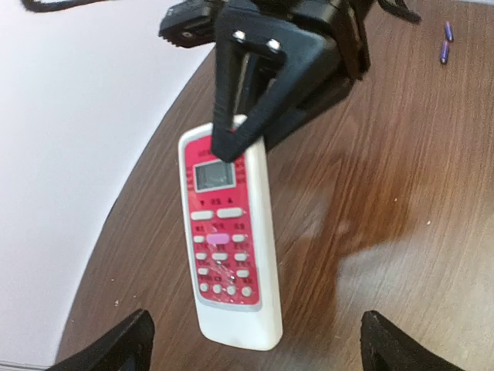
Approaching the purple battery at <444, 50> to sweep it over to the remote control: come at it from the right or left, in camera terms? right
If a grayscale depth render shows close things white and distant things black, which would be whiter, the remote control or the purple battery at <444, 50>? the remote control
Pushing the purple battery at <444, 50> leftward: does that bring it nearer the image centre? yes
If pixels are streamed from the bottom row upward, does the purple battery at <444, 50> arrive before the remote control? no
Dragging both straight at the camera, does the remote control reach it before the purple battery at <444, 50>? yes
